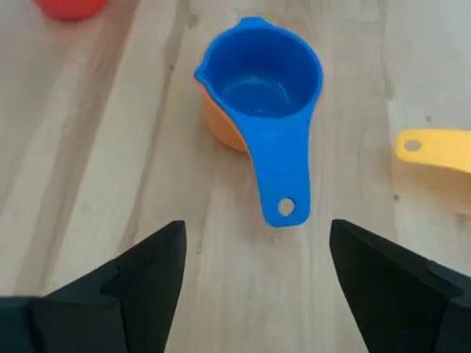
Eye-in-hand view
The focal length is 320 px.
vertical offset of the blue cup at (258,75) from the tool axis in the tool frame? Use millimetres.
45mm up

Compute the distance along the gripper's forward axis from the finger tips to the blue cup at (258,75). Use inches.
6.6in

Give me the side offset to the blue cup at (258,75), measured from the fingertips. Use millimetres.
15mm to the right

